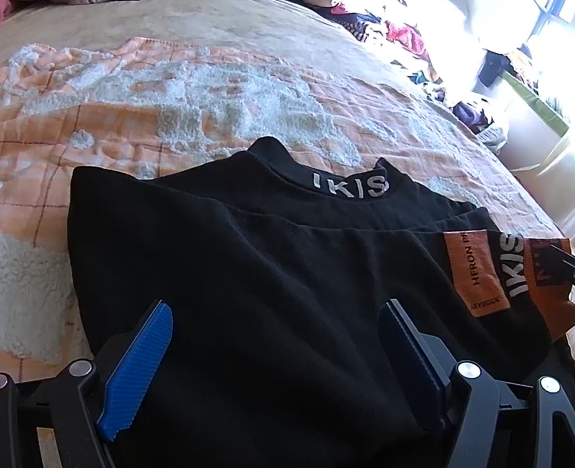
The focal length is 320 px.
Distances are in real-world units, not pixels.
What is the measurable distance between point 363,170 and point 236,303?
0.226 m

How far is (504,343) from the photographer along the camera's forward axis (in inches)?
7.28

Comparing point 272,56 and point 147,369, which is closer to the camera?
point 147,369

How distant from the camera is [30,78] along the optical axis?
0.745 feet

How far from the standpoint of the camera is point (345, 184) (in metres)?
0.258

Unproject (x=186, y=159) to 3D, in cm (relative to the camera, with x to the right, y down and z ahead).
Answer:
(-7.9, -5.8, 23.5)

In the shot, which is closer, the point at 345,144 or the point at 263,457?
the point at 263,457

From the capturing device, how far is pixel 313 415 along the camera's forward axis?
11.5cm

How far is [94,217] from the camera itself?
143mm

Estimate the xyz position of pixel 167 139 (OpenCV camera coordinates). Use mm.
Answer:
(-100, -79, 244)

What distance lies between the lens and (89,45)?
1.195 feet

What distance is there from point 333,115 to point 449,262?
25.4 cm

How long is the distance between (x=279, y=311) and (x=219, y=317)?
0.094ft

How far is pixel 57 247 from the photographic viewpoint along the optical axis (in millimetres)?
145

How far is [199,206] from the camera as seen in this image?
0.165 m

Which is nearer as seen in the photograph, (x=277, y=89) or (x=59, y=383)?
(x=59, y=383)

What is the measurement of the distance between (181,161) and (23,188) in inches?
4.84
